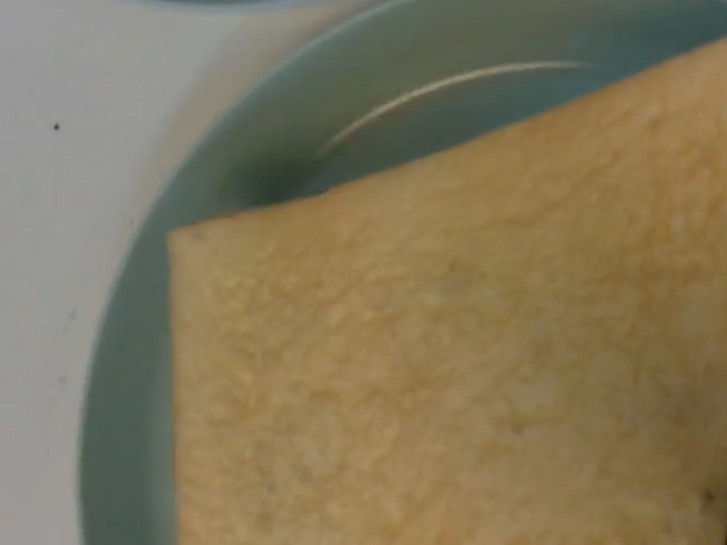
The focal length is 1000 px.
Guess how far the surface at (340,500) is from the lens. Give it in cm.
16.5

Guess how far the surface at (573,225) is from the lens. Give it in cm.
14.7

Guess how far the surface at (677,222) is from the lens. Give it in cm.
13.6

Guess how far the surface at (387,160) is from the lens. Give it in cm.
20.5

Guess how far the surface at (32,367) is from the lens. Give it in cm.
23.1

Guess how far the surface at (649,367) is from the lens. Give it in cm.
13.6

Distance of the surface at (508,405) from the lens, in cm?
15.0

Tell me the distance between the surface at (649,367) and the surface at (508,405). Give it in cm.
2.3

